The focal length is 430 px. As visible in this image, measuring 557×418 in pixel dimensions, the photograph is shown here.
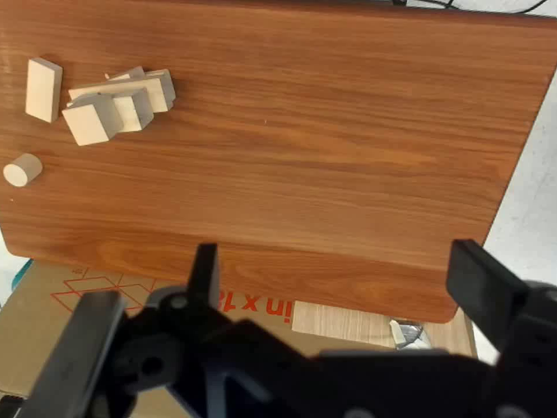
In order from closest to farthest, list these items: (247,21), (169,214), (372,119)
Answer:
(247,21) → (372,119) → (169,214)

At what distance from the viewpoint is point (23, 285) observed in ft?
1.85

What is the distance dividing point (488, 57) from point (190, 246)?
0.37 metres

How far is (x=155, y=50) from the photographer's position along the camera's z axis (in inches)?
15.72

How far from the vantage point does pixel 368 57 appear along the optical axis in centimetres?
37.6

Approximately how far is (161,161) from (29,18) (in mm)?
182

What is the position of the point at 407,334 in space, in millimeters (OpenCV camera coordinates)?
(163, 160, 545)

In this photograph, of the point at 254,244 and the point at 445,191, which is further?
the point at 254,244

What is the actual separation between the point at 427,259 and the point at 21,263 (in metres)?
1.65

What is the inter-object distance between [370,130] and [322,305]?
0.25 meters

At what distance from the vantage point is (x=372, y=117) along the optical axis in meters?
0.40

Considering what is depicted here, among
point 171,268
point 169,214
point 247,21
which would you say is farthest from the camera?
point 171,268

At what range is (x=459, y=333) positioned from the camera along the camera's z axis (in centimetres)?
53.4

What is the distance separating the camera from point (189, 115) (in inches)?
16.92

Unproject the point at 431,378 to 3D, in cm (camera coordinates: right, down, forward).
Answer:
(3.1, 3.4, 8.6)

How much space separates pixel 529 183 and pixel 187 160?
102.3cm

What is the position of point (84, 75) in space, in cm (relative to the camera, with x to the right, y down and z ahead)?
(-19.6, -13.5, 42.3)

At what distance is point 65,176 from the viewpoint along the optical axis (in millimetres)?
495

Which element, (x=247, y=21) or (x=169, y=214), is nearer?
(x=247, y=21)

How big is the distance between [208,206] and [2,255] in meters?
1.52

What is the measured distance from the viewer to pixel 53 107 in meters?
0.44

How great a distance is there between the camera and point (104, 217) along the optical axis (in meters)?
0.52

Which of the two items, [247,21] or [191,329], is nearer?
[191,329]
